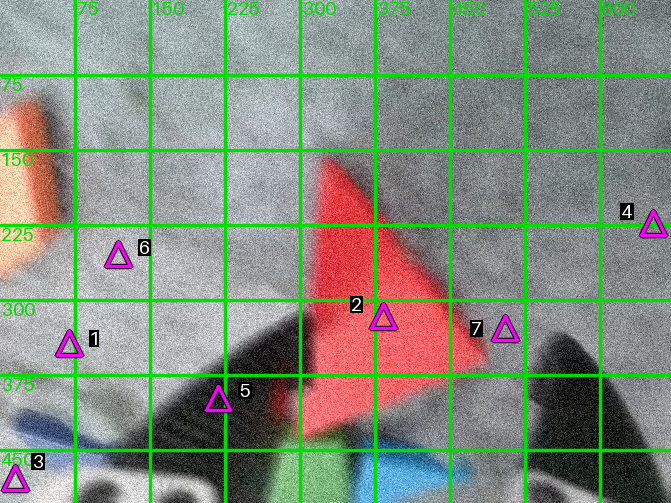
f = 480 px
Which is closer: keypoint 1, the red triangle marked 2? the red triangle marked 2
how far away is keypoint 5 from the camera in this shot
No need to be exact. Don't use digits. ten centimetres
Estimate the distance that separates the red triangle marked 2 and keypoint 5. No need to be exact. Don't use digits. four centimetres
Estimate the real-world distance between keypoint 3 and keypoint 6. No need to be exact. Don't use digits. fourteen centimetres
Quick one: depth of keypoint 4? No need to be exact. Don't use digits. eleven centimetres
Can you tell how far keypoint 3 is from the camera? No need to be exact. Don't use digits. twenty centimetres
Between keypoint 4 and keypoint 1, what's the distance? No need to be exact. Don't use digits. seventeen centimetres
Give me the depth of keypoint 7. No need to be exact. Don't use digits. thirteen centimetres
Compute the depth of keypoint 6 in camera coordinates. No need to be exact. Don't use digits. thirteen centimetres
